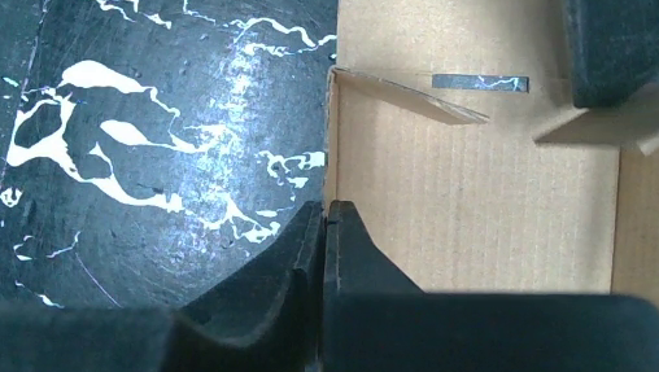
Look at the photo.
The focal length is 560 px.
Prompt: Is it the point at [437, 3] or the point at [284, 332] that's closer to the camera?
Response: point at [284, 332]

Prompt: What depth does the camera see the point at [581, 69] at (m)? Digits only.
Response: 0.140

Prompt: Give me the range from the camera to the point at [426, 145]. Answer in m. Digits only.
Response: 0.170

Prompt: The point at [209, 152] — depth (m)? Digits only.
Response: 0.178

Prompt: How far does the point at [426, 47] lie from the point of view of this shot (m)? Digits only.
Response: 0.168

